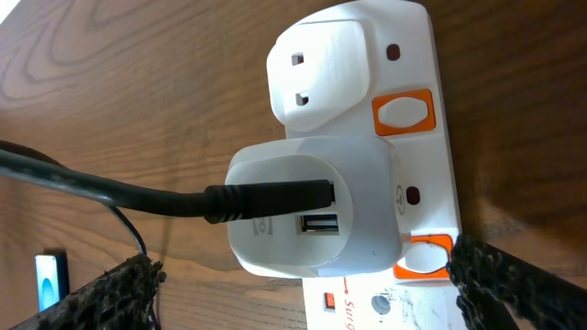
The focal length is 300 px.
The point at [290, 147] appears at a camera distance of 0.101 metres.
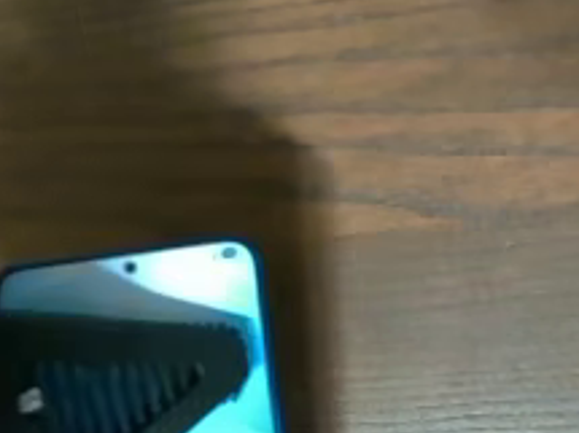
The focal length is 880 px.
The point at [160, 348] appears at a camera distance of 0.235 metres.
